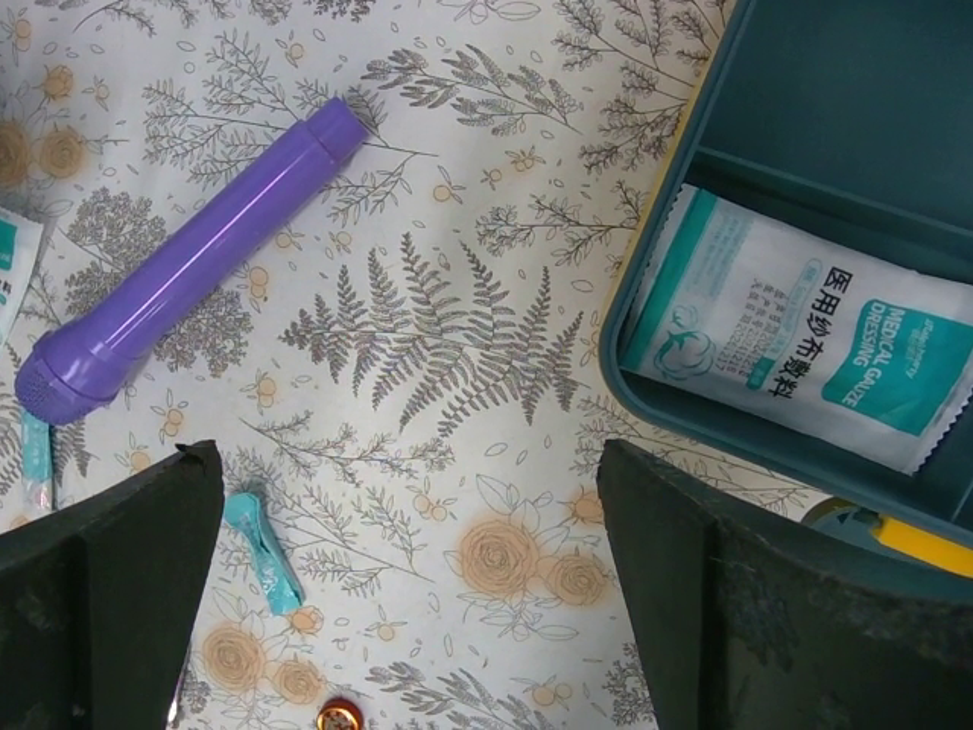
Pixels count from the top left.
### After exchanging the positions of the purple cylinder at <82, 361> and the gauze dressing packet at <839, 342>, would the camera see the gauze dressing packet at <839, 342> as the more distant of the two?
yes

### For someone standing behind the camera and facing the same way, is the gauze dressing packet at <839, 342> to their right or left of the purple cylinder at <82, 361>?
right

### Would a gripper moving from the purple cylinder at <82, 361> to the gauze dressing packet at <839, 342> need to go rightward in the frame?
yes

